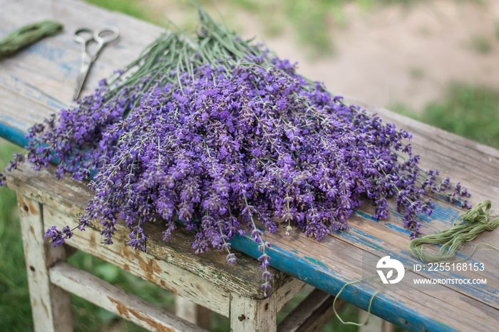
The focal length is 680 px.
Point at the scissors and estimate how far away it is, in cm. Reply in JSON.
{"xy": [93, 53], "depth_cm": 107.5}
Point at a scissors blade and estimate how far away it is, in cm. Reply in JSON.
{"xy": [83, 75], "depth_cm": 100.2}
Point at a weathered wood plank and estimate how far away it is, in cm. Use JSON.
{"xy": [155, 243], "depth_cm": 78.8}
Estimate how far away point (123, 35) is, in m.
1.139
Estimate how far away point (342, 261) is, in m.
0.749
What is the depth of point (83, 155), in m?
0.836
